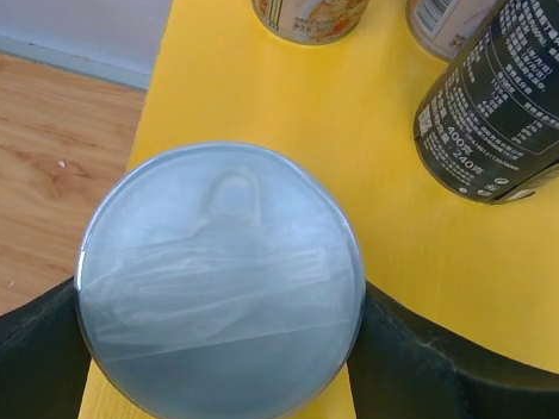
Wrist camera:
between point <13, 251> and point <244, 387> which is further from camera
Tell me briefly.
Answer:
Depth comparison of point <13, 251> and point <244, 387>: the farther is point <13, 251>.
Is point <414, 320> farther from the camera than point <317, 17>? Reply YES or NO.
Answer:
NO
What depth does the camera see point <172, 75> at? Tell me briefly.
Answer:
In this image, the depth of point <172, 75> is roughly 240 mm.
